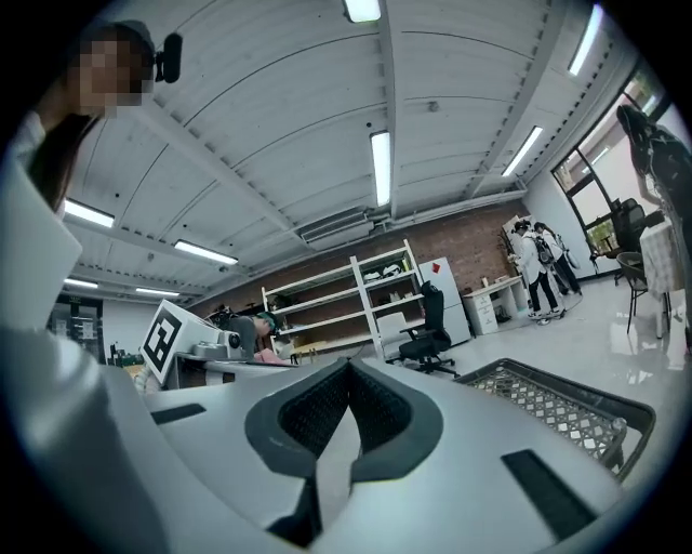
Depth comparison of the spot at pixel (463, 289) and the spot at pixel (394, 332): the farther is the spot at pixel (463, 289).
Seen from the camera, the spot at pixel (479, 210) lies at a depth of 312 centimeters.
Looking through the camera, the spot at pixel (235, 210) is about 205 centimeters away.
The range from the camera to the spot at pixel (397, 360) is 234 centimeters.
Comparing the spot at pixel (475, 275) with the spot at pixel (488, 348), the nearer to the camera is the spot at pixel (488, 348).
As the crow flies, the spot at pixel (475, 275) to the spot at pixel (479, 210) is 162 centimeters.
